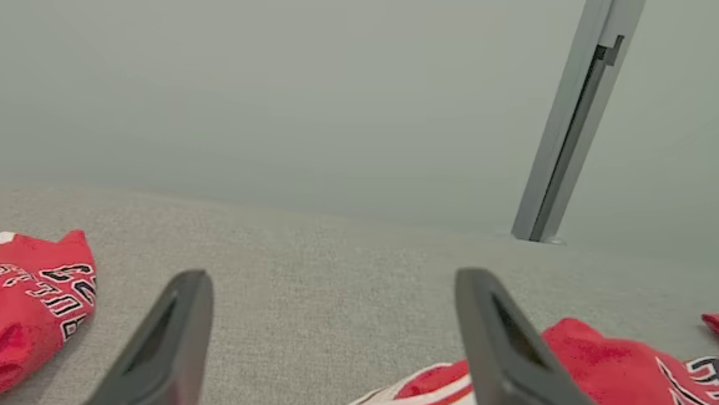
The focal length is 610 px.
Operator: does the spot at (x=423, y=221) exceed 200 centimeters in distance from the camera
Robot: No.
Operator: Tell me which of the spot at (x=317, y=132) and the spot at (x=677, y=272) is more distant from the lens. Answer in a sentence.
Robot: The spot at (x=317, y=132) is further away.
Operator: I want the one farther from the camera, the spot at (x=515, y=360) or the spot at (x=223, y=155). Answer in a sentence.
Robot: The spot at (x=223, y=155), it's more distant.
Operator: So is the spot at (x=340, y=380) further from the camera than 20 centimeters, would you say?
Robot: Yes.
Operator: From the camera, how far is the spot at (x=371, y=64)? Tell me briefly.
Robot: 70.1 centimeters, roughly.
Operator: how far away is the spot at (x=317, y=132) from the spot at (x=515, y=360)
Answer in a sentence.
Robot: I'd say 66.1 centimeters.
